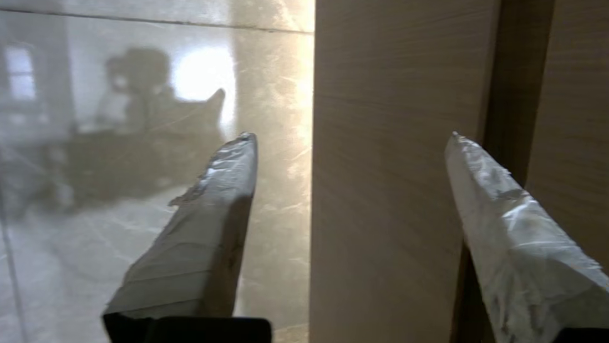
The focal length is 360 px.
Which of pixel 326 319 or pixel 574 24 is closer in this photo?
pixel 574 24

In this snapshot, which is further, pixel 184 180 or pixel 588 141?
pixel 184 180

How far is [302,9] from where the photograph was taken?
61.0cm

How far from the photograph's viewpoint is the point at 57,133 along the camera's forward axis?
548 millimetres

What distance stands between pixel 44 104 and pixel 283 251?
0.456m

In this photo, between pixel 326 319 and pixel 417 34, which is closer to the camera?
pixel 417 34

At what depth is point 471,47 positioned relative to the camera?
0.181m

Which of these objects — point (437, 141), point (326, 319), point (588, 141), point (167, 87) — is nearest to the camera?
point (588, 141)

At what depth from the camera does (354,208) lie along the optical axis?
1.102 ft

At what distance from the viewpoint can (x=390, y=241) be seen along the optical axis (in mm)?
274

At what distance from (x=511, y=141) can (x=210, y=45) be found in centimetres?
51.9

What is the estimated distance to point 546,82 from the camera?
14.7cm

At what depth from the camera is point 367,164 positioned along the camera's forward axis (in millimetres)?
302

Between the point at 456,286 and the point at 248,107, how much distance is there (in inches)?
19.30

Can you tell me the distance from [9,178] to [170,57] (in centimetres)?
29.2

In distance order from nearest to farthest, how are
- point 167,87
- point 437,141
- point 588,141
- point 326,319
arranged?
point 588,141 < point 437,141 < point 326,319 < point 167,87

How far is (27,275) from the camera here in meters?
0.581

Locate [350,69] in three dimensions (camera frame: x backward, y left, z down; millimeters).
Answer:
(-322, -41, -92)

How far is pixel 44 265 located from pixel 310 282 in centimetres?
43.1

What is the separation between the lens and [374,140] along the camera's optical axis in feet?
0.946

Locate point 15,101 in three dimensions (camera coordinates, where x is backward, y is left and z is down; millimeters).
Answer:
(-525, 408, -99)

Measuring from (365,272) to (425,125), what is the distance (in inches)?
6.18

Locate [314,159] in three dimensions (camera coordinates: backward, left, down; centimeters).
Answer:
(-43.8, -1.3, -1.4)
